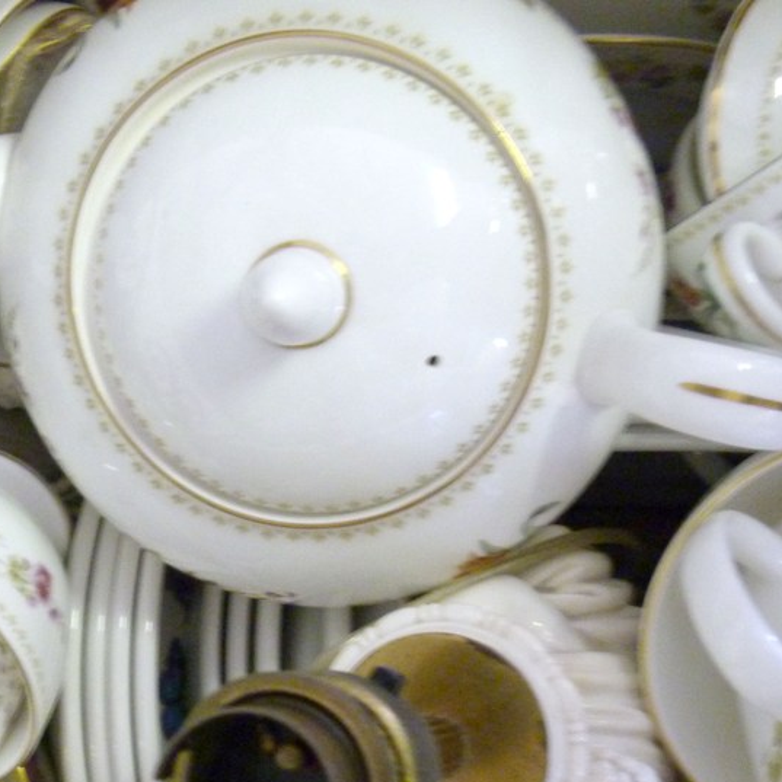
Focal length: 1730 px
width of the teapot lid at pixel (x=310, y=280) - 0.106 metres
